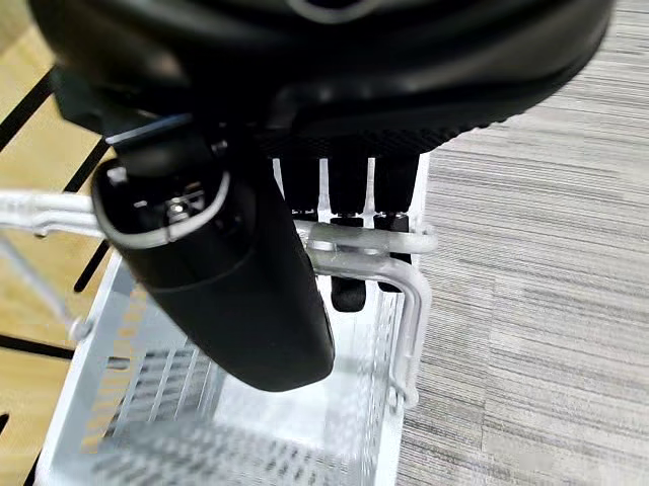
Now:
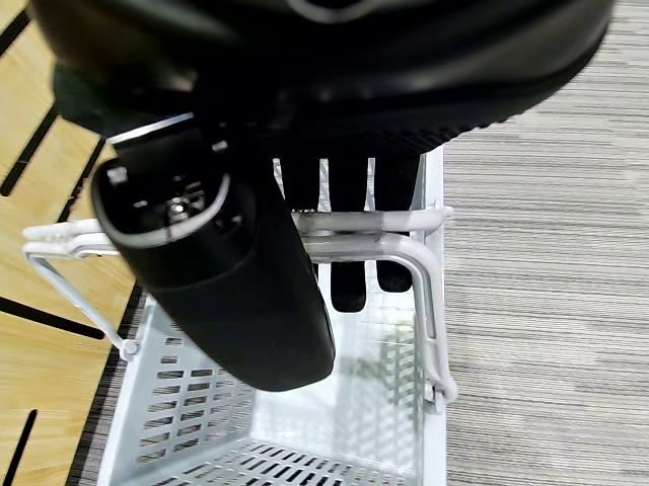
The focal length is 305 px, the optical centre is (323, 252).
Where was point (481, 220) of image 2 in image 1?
[559, 292]
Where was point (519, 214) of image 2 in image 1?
[610, 293]
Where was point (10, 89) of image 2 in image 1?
[51, 121]
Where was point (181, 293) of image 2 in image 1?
on the gripper
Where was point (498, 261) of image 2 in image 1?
[574, 350]
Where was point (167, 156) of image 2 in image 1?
on the gripper
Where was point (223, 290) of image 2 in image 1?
on the gripper
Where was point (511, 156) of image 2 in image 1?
[608, 215]
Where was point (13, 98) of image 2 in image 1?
[53, 131]
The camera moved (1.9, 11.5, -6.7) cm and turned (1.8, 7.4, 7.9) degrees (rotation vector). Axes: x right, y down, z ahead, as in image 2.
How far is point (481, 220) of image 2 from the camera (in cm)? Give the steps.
Match in image 1: (559, 292)
Lens distortion: small
Corrected for the turn = (559, 292) rotated by (-1.8, -7.4, -7.9) degrees = (506, 270)
Disparity in y = 270 − 220 = 50 px
Pixels from centre = 270 − 252 = 18 px
Depth = (focal length × move down − pixels from centre × move ahead) / disparity = (305 × 11.5 − 18 × (-6.7)) / 50 = (3507.5 − (-120.6)) / 50 = 3628.1 / 50 = 72.6 cm
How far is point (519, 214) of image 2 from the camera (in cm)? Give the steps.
Match in image 1: (610, 293)
Lens distortion: small
Corrected for the turn = (610, 293) rotated by (-1.8, -7.4, -7.9) degrees = (547, 265)
Disparity in y = 265 − 214 = 51 px
Pixels from centre = 265 − 252 = 13 px
Depth = (focal length × move down − pixels from centre × move ahead) / disparity = (305 × 11.5 − 13 × (-6.7)) / 51 = (3507.5 − (-87.1)) / 51 = 3594.6 / 51 = 70.5 cm
